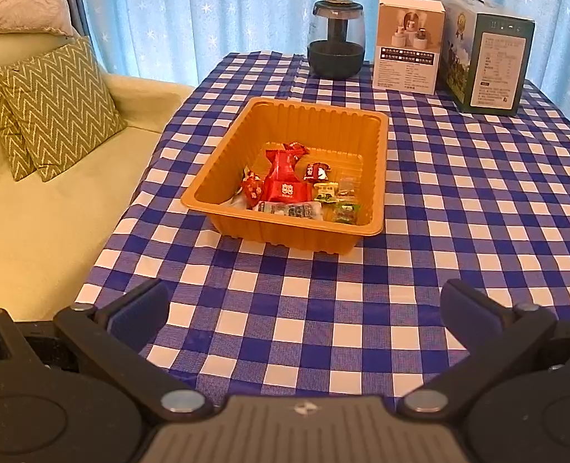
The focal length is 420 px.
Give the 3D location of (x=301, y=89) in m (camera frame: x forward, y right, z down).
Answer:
(0.794, 0.031, -0.282)

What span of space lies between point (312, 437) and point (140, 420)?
26mm

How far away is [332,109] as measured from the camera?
0.597 metres

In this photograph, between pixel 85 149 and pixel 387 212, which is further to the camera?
pixel 85 149

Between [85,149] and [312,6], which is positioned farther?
[85,149]

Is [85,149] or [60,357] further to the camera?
[85,149]

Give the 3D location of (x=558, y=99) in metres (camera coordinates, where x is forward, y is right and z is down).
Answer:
(0.936, 0.767, -0.350)

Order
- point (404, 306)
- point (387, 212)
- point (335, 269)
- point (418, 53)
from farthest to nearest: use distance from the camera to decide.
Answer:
point (418, 53), point (387, 212), point (335, 269), point (404, 306)

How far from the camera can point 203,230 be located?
19.45 inches

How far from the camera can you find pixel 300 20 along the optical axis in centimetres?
106.6

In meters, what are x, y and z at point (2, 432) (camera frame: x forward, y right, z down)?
(0.048, -0.044, 0.033)

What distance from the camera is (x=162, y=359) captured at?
1.198 feet

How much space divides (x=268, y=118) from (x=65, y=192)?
2.523 feet

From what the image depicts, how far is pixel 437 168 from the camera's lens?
58.8cm

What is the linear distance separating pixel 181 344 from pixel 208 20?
110.7 cm

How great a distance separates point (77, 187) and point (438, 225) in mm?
1003

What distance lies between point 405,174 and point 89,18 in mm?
1372

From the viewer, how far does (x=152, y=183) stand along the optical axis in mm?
559

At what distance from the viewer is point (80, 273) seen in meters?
0.904

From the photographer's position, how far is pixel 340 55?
809 mm

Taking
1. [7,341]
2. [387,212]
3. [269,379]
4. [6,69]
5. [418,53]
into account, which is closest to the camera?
[7,341]

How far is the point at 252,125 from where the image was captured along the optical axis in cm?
59.8

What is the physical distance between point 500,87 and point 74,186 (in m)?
1.124
